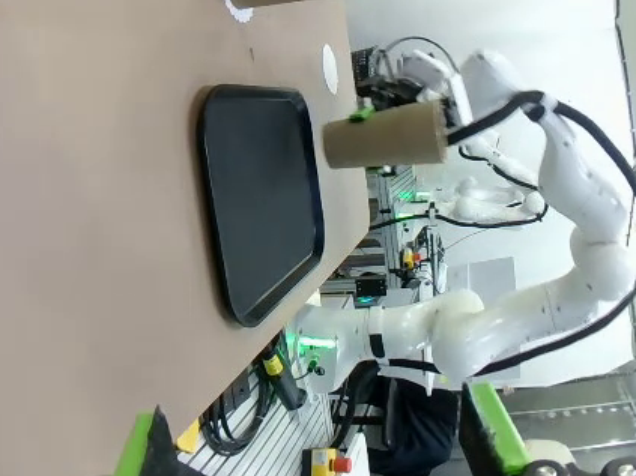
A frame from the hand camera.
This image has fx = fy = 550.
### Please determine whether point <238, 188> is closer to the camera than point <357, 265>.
Yes

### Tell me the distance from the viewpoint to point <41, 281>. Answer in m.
0.32

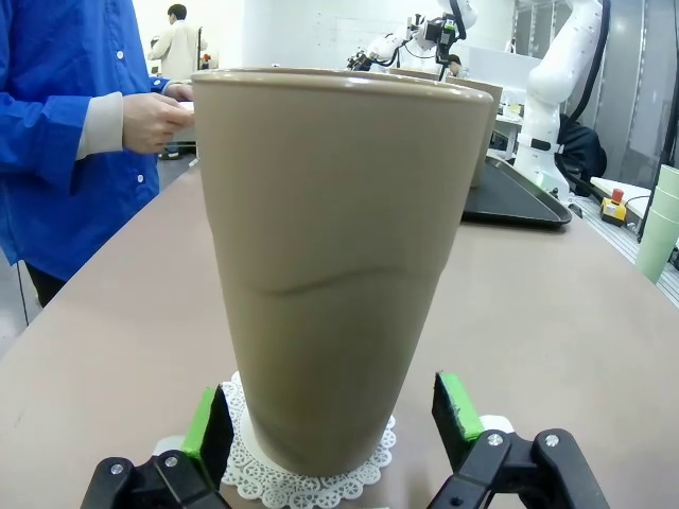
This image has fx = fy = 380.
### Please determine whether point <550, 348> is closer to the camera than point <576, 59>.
Yes

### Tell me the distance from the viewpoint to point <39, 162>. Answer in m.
0.37

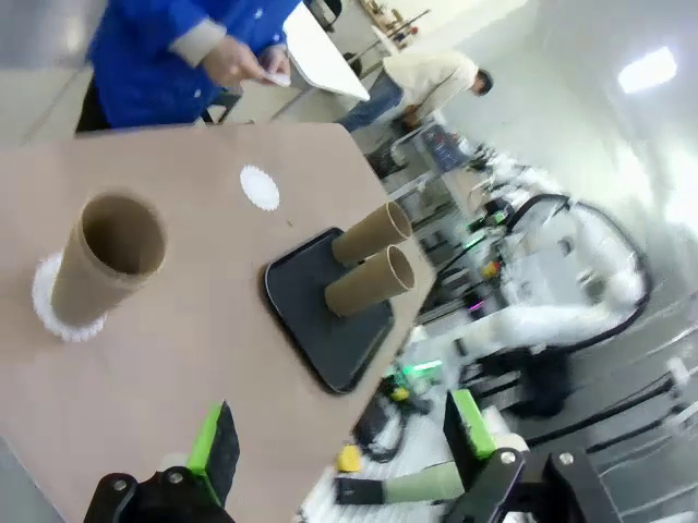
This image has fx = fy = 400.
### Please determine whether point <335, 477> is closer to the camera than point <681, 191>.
Yes

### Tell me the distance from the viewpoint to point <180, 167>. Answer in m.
0.58

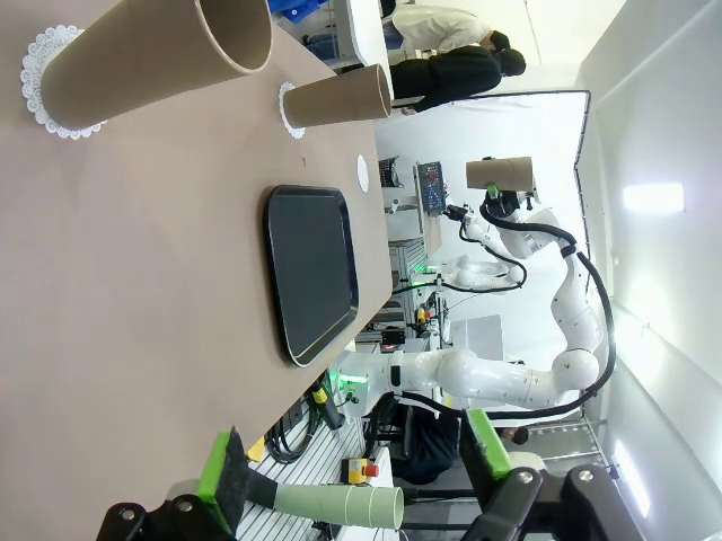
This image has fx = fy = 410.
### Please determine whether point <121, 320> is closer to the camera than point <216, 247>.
Yes

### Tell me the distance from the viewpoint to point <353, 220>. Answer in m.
0.90

